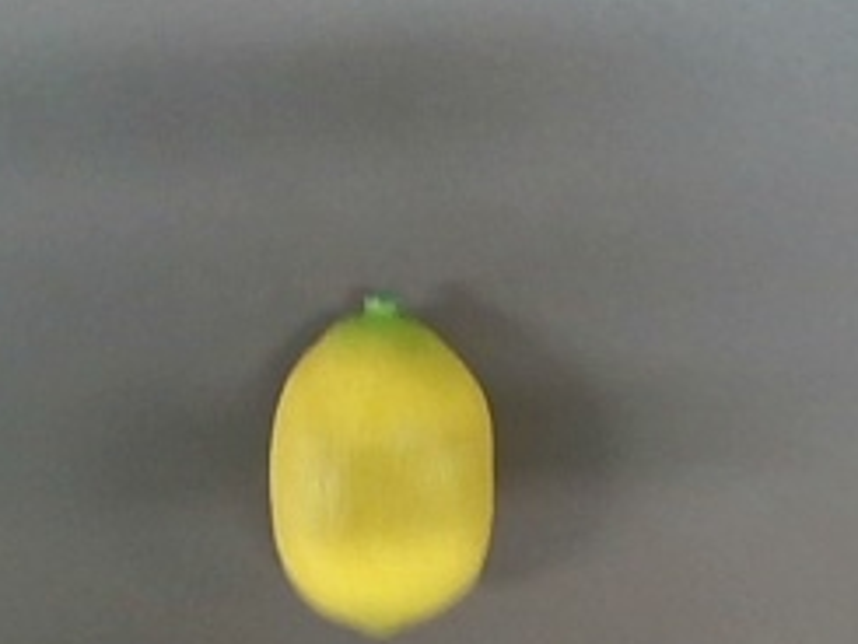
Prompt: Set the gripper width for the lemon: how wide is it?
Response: It's about 2.3 inches across.

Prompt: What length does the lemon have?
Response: close to 3.7 inches

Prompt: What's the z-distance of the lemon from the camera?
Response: 14.0 inches or so.

